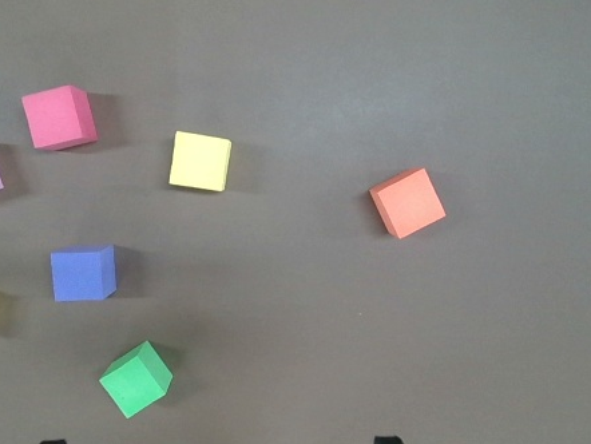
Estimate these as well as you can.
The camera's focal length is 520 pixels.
<question>How far back from the lens is the point at (373, 166) (inches)?</question>
<answer>26.1</answer>
<question>camera to the point at (34, 269) distance pls
Answer in inches.</question>
<answer>25.6</answer>
<question>Find the depth of the point at (554, 39). Answer in inches.</question>
<answer>26.0</answer>
<question>The point at (353, 357) is how far from the camera (inches)?</question>
<answer>27.0</answer>
<question>Please report the distance between the lens and the point at (304, 431). Answer in inches.</question>
<answer>27.3</answer>
<question>Let me check the distance from the point at (34, 269) to the point at (393, 400). Answer in inches.</question>
<answer>20.1</answer>
<question>Next, the distance between the point at (373, 166) and the point at (554, 39). Answer in inches.</question>
<answer>10.3</answer>
<question>At what distance from the camera does the point at (393, 400) appear (inches)?</question>
<answer>27.4</answer>
